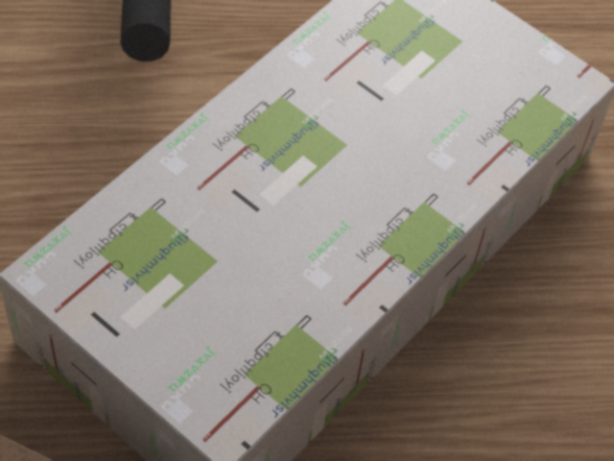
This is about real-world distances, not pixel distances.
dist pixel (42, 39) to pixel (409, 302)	25 centimeters
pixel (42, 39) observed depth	70 centimeters
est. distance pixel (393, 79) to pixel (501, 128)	5 centimeters
